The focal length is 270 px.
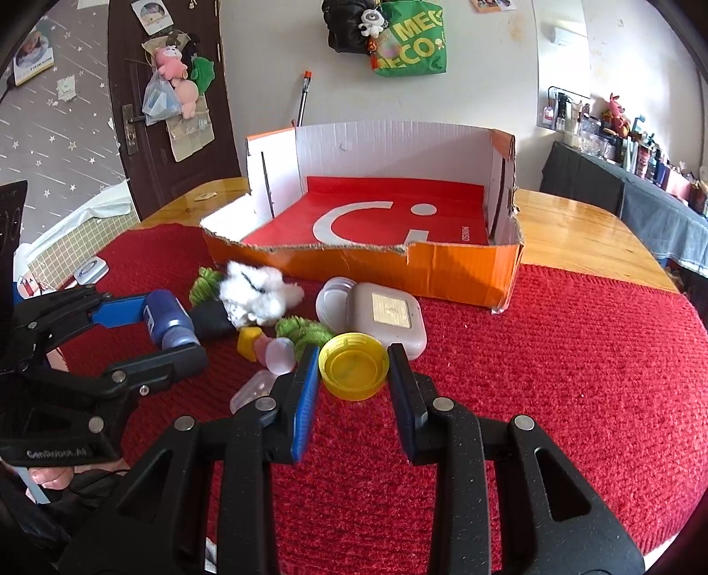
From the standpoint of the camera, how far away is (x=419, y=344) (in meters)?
0.15

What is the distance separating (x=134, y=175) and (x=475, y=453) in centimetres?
148.7

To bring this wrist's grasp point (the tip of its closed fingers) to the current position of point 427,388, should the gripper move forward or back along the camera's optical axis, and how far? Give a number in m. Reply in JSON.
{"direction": "back", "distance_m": 0.042}

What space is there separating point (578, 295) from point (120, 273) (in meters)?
0.54

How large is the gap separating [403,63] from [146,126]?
4.058ft

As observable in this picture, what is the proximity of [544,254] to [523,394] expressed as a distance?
0.619 feet

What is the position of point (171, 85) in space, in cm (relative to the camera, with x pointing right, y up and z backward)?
(-88.4, 96.1, -84.0)

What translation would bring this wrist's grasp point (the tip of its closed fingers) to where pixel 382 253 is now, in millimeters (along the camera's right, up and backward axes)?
(17, 54, -34)

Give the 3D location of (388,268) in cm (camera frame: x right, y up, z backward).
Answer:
(2.3, 0.9, -17.8)

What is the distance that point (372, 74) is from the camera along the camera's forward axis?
1044 millimetres

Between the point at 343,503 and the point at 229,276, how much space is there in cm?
17.1

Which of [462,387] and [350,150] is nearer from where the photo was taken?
[462,387]

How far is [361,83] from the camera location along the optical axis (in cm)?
108.9

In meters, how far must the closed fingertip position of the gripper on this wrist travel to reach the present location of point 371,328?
0.02

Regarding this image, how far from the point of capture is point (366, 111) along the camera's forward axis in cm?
118.1

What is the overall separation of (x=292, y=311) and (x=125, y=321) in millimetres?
123

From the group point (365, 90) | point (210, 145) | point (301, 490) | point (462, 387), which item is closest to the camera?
point (301, 490)

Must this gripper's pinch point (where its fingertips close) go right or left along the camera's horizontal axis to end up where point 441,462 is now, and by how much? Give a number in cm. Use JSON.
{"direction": "right", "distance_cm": 2.3}

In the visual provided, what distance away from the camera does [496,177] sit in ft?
0.82

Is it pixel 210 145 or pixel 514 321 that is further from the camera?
pixel 210 145

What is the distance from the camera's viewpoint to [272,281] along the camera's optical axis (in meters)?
0.21

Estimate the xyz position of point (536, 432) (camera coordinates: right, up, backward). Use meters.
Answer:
(0.053, -0.044, -0.057)

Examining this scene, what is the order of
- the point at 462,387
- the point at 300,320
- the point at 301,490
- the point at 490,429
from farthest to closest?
the point at 300,320, the point at 462,387, the point at 301,490, the point at 490,429

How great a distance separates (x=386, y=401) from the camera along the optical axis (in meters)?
0.14

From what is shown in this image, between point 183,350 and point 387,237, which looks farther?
point 387,237

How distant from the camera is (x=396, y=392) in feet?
0.30

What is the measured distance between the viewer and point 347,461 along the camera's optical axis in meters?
0.11
